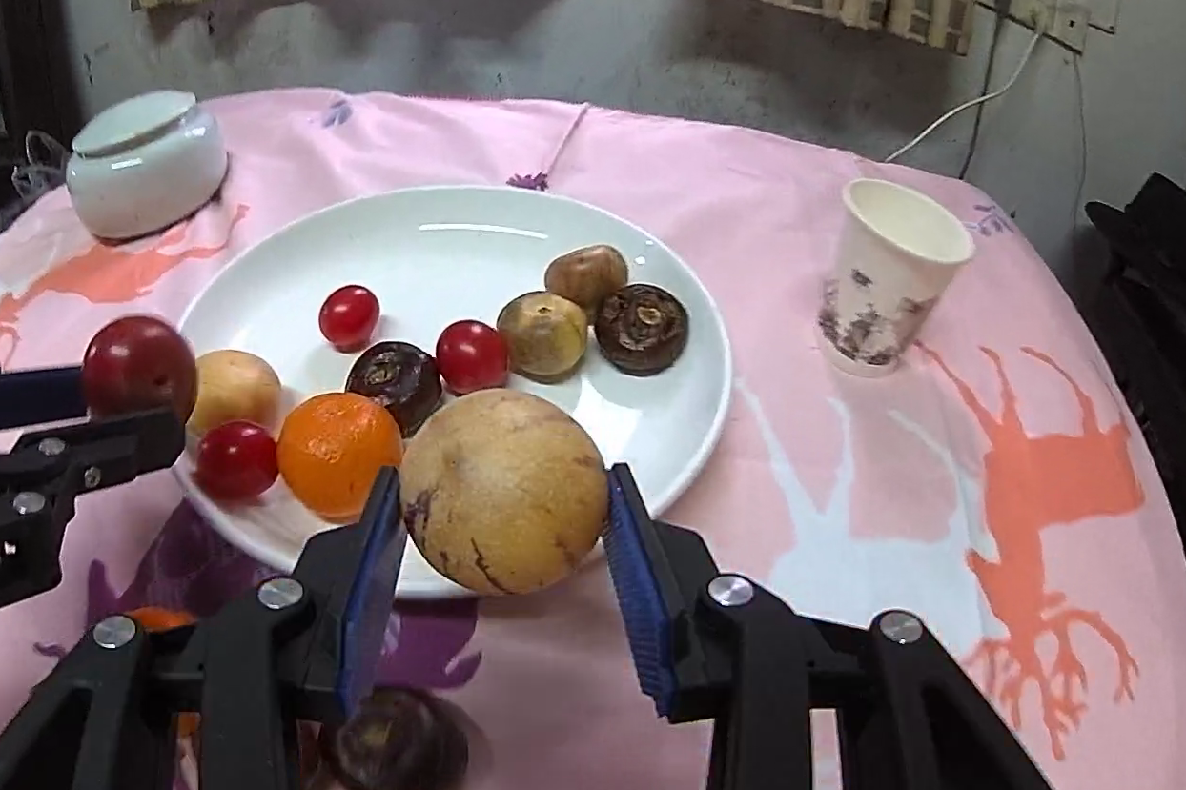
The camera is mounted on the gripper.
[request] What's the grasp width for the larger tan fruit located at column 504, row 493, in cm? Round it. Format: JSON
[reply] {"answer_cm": 4}
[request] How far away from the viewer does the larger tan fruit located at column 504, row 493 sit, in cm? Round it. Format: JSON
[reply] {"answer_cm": 11}
